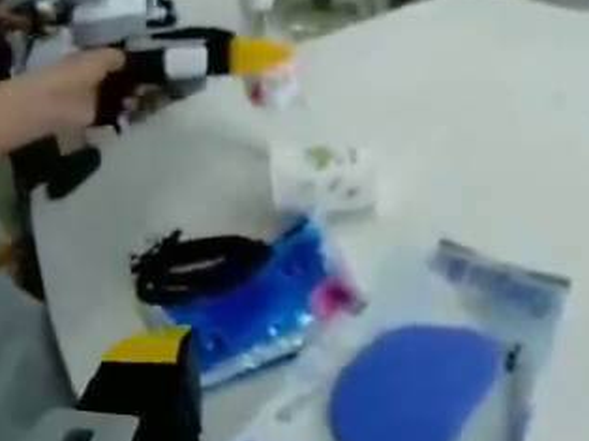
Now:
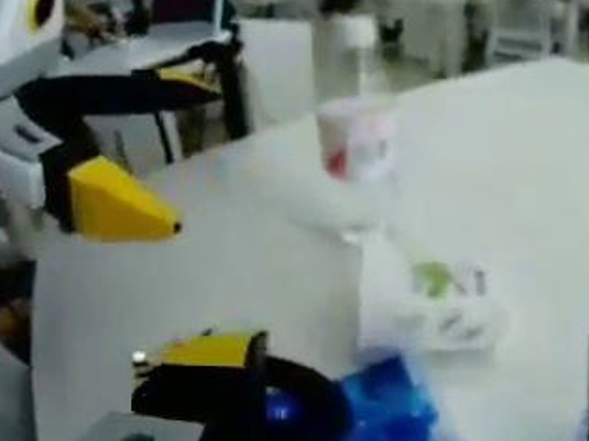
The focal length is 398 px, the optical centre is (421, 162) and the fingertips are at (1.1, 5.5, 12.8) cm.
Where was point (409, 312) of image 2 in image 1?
[304, 180]
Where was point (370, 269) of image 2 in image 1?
[277, 162]
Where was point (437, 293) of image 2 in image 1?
[322, 166]
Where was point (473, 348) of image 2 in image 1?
[359, 207]
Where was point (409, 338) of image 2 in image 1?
[310, 204]
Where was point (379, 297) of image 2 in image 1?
[282, 174]
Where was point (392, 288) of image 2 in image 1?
[292, 166]
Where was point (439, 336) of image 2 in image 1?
[328, 197]
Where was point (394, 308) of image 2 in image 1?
[295, 179]
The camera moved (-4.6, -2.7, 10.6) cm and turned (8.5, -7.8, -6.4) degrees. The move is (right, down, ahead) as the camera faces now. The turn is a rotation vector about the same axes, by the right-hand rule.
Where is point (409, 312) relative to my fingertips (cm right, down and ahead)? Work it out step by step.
In image 1: (304, 180)
Lens distortion: too large to triangulate
Estimated depth ≈ 19.1 cm
Right of the camera ≈ -0.6 cm
Down from the camera ≈ 7.6 cm
From the fingertips = (right, down, depth) - fingertips = (-0.6, 7.6, 19.1) - (1.1, 5.5, 12.8) = (-1.7, 2.1, 6.3) cm
Between the fingers? no
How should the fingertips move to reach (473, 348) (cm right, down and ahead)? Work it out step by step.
In image 1: (359, 207)
Lens distortion: too large to triangulate
Estimated depth ≈ 21.1 cm
Right of the camera ≈ 3.0 cm
Down from the camera ≈ 10.7 cm
From the fingertips = (right, down, depth) - fingertips = (3.0, 10.7, 21.1) - (1.1, 5.5, 12.8) = (1.9, 5.2, 8.3) cm
Between the fingers? no
